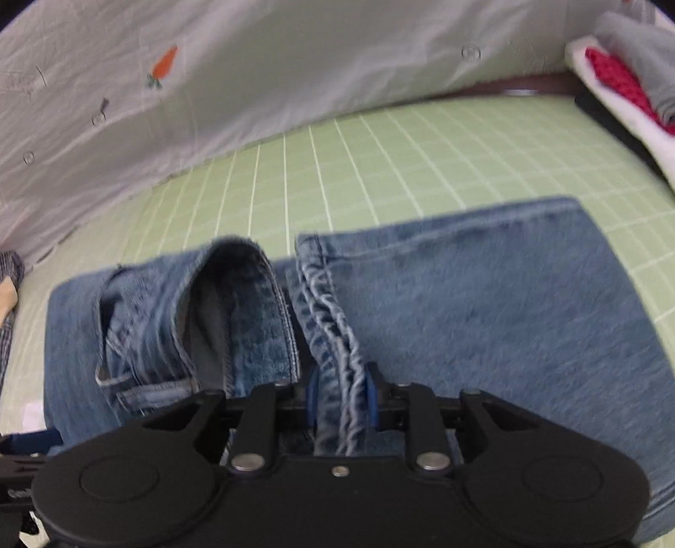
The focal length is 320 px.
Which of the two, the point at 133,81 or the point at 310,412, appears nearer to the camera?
the point at 310,412

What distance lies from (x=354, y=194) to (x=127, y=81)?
15.85 inches

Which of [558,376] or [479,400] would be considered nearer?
[479,400]

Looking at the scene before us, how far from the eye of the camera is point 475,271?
0.594 ft

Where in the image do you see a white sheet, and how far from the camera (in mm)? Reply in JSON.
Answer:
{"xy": [252, 74], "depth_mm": 377}

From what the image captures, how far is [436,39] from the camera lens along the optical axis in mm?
348

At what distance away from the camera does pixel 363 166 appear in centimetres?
32.4

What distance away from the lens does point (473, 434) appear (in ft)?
0.22

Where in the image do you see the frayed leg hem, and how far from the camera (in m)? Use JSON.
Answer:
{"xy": [332, 320], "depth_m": 0.150}

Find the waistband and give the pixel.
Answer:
(234, 304)

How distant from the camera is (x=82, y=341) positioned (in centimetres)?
16.6

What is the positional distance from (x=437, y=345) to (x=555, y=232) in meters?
0.12

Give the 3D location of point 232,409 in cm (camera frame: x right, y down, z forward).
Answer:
(-3.1, 3.9, 8.2)

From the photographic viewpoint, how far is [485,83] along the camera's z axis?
0.41 m

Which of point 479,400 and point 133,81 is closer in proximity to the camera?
point 479,400

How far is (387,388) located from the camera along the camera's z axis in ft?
0.31

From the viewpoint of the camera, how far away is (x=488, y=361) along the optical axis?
14.9 centimetres

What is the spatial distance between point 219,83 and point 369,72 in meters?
0.22

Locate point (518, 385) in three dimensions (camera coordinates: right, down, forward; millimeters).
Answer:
(94, 57, 139)

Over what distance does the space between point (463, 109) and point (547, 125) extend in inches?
4.99
